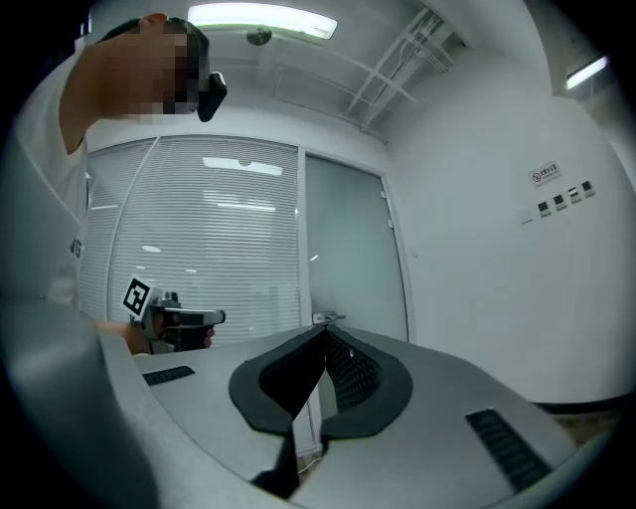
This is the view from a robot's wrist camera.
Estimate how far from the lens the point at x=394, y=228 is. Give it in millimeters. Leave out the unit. 1336
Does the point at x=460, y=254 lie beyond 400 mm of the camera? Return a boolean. true
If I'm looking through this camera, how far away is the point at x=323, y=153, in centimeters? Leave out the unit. 121.7
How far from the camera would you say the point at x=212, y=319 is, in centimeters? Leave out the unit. 19.3
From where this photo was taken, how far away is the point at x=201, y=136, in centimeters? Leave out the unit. 80.9
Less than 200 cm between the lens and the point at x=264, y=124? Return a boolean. true
